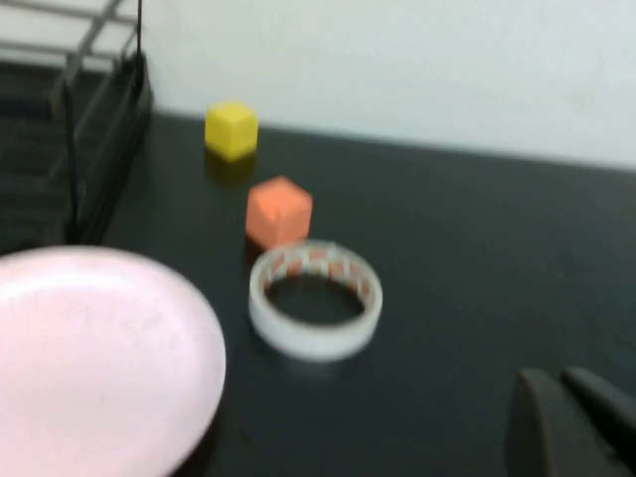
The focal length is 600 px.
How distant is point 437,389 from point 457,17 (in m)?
0.408

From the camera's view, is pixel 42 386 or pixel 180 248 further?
pixel 180 248

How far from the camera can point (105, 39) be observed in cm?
65.1

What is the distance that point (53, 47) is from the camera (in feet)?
2.167

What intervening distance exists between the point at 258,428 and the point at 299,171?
304mm

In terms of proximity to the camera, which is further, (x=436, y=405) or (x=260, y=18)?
(x=260, y=18)

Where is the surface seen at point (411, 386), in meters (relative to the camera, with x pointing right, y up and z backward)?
(0.065, -0.092, -0.413)

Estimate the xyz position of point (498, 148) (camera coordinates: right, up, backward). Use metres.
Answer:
(0.221, 0.125, -0.735)

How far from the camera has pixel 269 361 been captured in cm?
40.8

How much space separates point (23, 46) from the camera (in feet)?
2.150

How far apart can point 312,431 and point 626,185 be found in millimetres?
528

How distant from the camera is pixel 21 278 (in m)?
0.402

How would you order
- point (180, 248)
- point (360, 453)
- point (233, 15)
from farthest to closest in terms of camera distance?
point (233, 15), point (180, 248), point (360, 453)

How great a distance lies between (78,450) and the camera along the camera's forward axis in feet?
1.105

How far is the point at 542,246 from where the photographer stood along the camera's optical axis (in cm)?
57.5

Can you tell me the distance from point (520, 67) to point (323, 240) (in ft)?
1.074

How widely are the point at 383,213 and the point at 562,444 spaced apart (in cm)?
48.9

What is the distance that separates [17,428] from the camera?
13.49 inches

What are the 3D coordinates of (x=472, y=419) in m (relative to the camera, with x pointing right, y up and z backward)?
(0.103, -0.111, -0.399)

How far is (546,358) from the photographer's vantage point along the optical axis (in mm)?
457

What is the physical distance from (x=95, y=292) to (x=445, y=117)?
452 millimetres

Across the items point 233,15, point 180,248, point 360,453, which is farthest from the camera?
point 233,15
